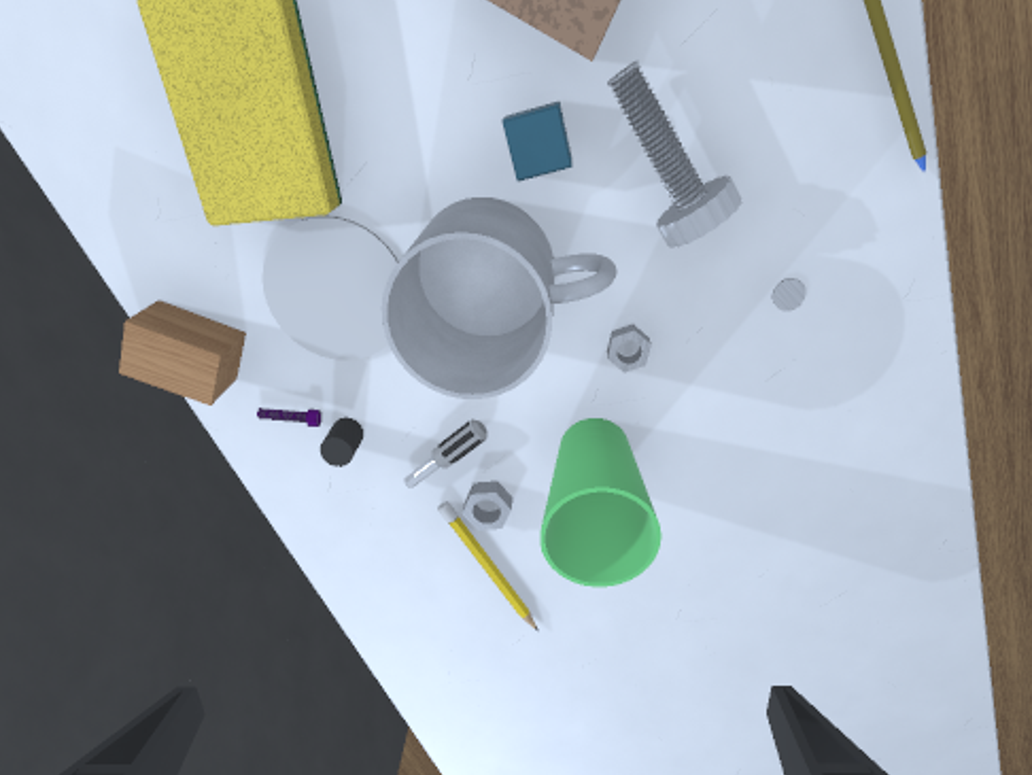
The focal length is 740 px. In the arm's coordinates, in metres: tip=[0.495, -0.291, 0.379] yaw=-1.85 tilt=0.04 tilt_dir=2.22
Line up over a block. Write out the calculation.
Block: pixel (538, 141)
Where the gripper would land: (546, 212)
Error right in the image: about -0.003 m
Error up in the image: about 0.043 m
Image right, in the arm's axes = (cos(yaw), sin(yaw)) = (cos(-1.85), sin(-1.85)) = (-0.276, -0.961)
Image up, in the arm's axes = (-sin(yaw), cos(yaw)) = (0.961, -0.276)
Move = error right * image right + error up * image up = -0.003 * (-0.276, -0.961) + 0.043 * (0.961, -0.276) = (0.042, -0.009) m
Target = tip + move = (0.495, -0.291) + (0.042, -0.009) = (0.537, -0.300) m
Distance to move = sqrt(0.042^2 + (-0.009)^2) = 0.043 m
Already lined up (within 0.02 m)? 0.043 >= 0.02, so no
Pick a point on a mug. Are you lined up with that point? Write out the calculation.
Mug: pixel (480, 298)
Where the gripper would land: (546, 212)
Error right in the image: about -0.041 m
Error up in the image: about -0.052 m
Image right, in the arm's axes = (cos(yaw), sin(yaw)) = (cos(-1.85), sin(-1.85)) = (-0.276, -0.961)
Image up, in the arm's axes = (-sin(yaw), cos(yaw)) = (0.961, -0.276)
Move = error right * image right + error up * image up = -0.041 * (-0.276, -0.961) + (-0.052) * (0.961, -0.276) = (-0.039, 0.054) m
Target = tip + move = (0.495, -0.291) + (-0.039, 0.054) = (0.456, -0.237) m
Distance to move = sqrt((-0.039)^2 + 0.054^2) = 0.067 m
Lined up (within 0.02 m)? 0.067 >= 0.02, so no
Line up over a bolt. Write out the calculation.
Bolt: pixel (674, 166)
Where the gripper would land: (546, 212)
Error right in the image: about 0.072 m
Error up in the image: about 0.030 m
Image right, in the arm's axes = (cos(yaw), sin(yaw)) = (cos(-1.85), sin(-1.85)) = (-0.276, -0.961)
Image up, in the arm's axes = (-sin(yaw), cos(yaw)) = (0.961, -0.276)
Move = error right * image right + error up * image up = 0.072 * (-0.276, -0.961) + 0.030 * (0.961, -0.276) = (0.009, -0.077) m
Target = tip + move = (0.495, -0.291) + (0.009, -0.077) = (0.504, -0.368) m
Distance to move = sqrt(0.009^2 + (-0.077)^2) = 0.078 m
Already lined up (within 0.02 m)? 0.078 >= 0.02, so no
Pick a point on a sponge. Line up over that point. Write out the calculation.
Sponge: pixel (243, 98)
Where the gripper would land: (546, 212)
Error right in the image: about -0.162 m
Error up in the image: about 0.063 m
Image right, in the arm's axes = (cos(yaw), sin(yaw)) = (cos(-1.85), sin(-1.85)) = (-0.276, -0.961)
Image up, in the arm's axes = (-sin(yaw), cos(yaw)) = (0.961, -0.276)
Move = error right * image right + error up * image up = -0.162 * (-0.276, -0.961) + 0.063 * (0.961, -0.276) = (0.105, 0.138) m
Target = tip + move = (0.495, -0.291) + (0.105, 0.138) = (0.600, -0.153) m
Distance to move = sqrt(0.105^2 + 0.138^2) = 0.173 m
Already lined up (within 0.02 m)? 0.173 >= 0.02, so no
